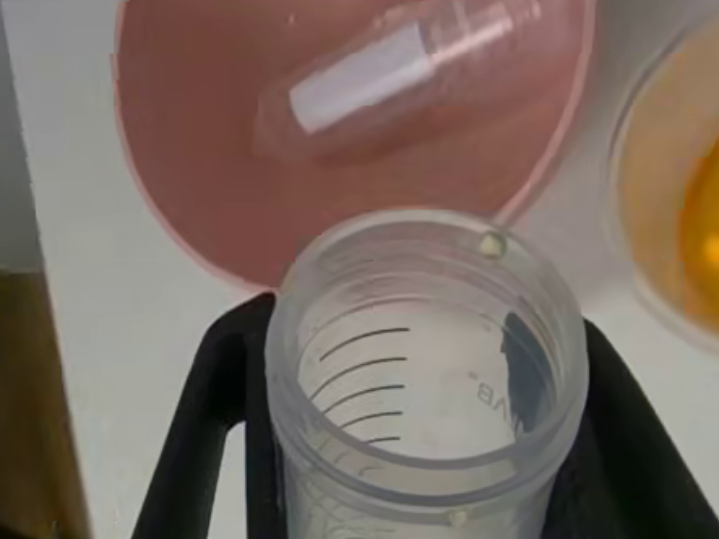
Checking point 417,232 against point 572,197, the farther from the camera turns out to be point 572,197.
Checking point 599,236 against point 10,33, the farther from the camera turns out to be point 10,33.
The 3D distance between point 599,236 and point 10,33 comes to 26.9 cm.
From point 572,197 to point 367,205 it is 6.8 cm.
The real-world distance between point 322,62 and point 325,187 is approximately 4.4 cm.
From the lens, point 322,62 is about 34.0 cm away.
